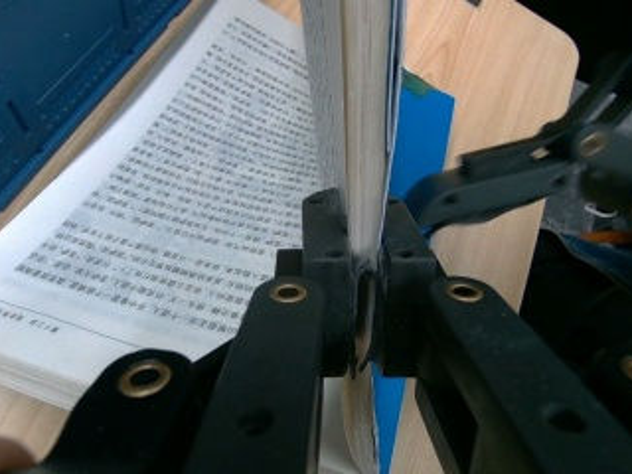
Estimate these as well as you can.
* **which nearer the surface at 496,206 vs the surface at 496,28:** surface at 496,206
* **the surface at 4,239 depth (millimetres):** 208
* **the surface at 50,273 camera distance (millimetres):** 209
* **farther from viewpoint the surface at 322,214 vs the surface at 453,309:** surface at 322,214
